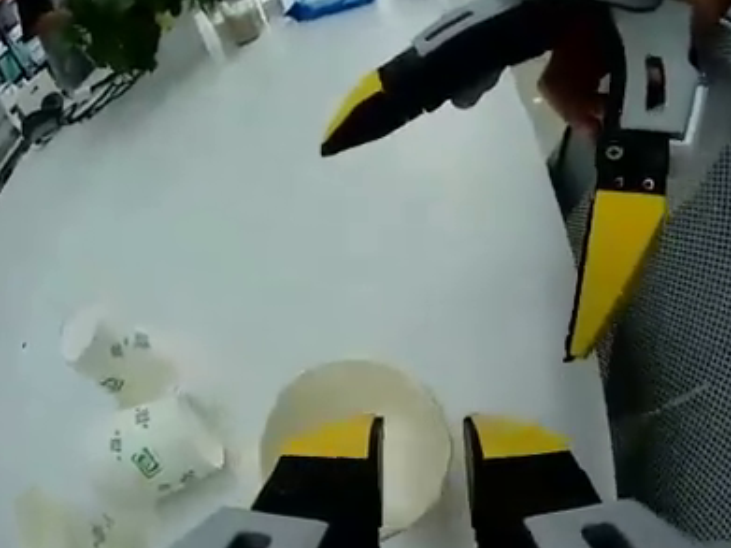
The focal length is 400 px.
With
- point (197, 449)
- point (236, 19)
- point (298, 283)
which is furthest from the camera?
point (236, 19)

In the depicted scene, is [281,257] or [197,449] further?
[281,257]

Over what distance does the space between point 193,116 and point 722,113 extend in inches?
23.77

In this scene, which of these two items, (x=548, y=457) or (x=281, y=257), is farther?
(x=281, y=257)

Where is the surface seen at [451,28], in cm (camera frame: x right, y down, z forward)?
(3.8, -11.7, 16.0)

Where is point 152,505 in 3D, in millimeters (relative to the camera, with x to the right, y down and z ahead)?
(-167, 178, 230)

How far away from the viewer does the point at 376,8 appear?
1.877 ft

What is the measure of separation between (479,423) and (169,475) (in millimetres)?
201

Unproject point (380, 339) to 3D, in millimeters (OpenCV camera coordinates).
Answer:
(9, 44, 262)

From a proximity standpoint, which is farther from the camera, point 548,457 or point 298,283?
point 298,283

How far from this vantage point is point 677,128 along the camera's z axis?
3.29 inches

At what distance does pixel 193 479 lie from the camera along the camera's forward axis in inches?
8.29

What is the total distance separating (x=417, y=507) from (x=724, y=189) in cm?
23.3

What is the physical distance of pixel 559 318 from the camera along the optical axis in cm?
23.4

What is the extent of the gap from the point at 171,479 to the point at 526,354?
0.237 m

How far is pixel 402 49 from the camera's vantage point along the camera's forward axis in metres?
0.463

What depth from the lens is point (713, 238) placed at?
166 millimetres

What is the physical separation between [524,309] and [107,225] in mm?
477

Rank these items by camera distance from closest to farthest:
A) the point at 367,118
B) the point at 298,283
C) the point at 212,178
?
the point at 367,118, the point at 298,283, the point at 212,178

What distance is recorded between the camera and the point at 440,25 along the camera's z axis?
0.165 meters

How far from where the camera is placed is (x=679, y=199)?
0.192 meters

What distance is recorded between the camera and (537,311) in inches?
9.53

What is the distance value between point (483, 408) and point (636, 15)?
0.714 ft
